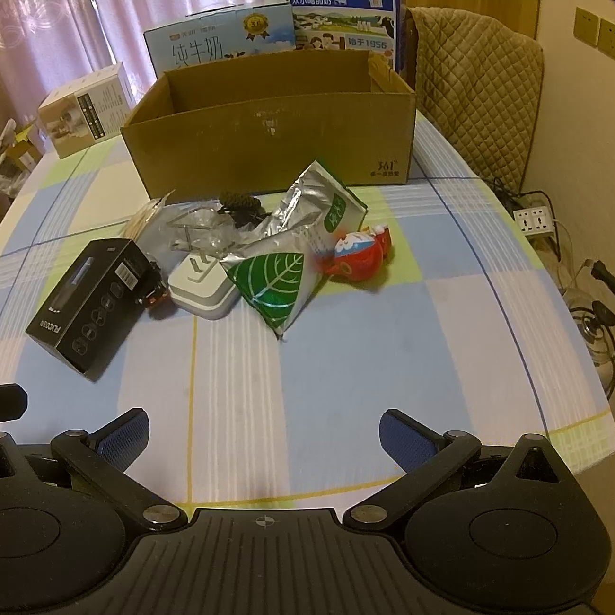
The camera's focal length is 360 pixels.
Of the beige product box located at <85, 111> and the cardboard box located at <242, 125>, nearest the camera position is the cardboard box.
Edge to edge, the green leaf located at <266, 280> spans 6 cm.
